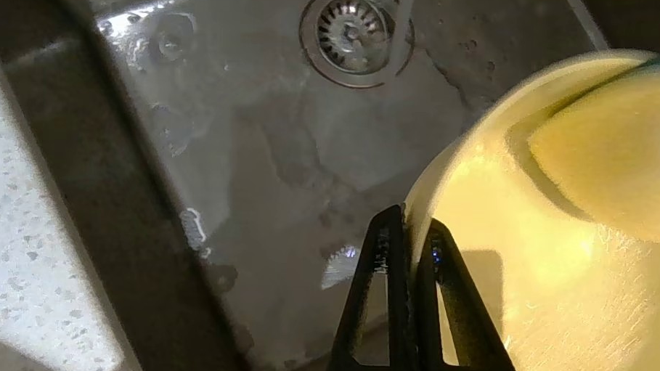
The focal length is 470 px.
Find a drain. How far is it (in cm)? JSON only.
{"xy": [345, 29], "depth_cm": 48.2}
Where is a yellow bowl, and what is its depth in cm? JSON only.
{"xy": [629, 316], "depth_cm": 16.7}
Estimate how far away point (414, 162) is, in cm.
47.3
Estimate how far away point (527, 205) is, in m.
0.167
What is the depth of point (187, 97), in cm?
45.4
